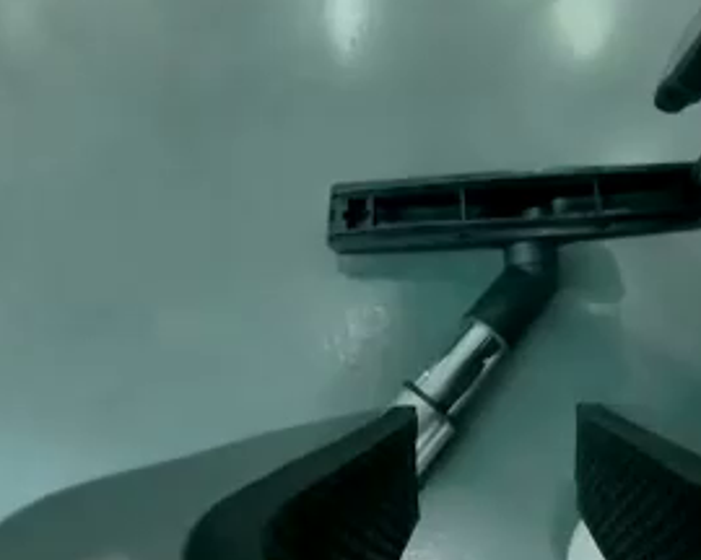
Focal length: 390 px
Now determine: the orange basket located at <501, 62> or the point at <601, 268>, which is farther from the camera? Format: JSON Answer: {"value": null}
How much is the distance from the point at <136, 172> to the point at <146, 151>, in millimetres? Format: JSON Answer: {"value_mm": 22}
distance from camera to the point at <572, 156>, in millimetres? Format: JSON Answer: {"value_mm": 305}
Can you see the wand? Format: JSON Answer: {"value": true}
